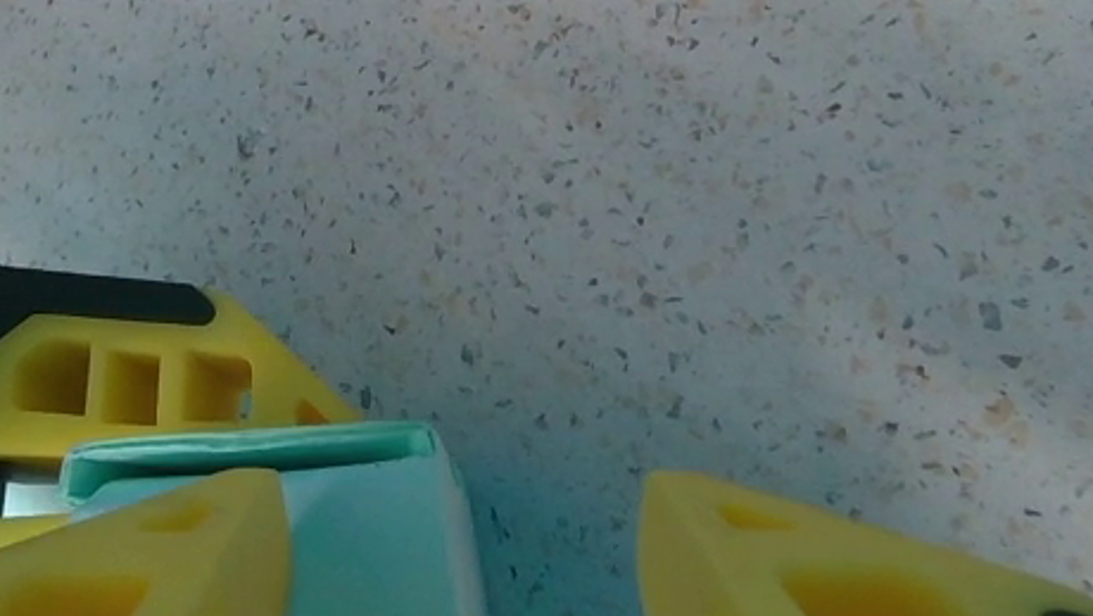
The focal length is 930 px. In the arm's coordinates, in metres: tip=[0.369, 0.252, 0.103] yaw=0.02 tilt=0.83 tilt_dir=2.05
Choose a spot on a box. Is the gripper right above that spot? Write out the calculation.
Box: at (371, 567)
Going straight down, the gripper lands at: (467, 515)
Gap right in the picture: about -0.009 m
Gap up in the picture: about -0.006 m
Picture right, in the arm's axes = (cos(yaw), sin(yaw)) = (cos(0.02), sin(0.02)) = (1.000, 0.020)
Picture up, in the arm's axes = (-sin(yaw), cos(yaw)) = (-0.020, 1.000)
Move = gap right * picture right + gap up * picture up = -0.009 * (1.000, 0.020) + (-0.006) * (-0.020, 1.000) = (-0.009, -0.006) m
Goal = tip + move = (0.369, 0.252) + (-0.009, -0.006) = (0.360, 0.246) m
Distance to move = sqrt((-0.009)^2 + (-0.006)^2) = 0.011 m
Lined up (within 0.02 m)? 0.011 < 0.02, so yes
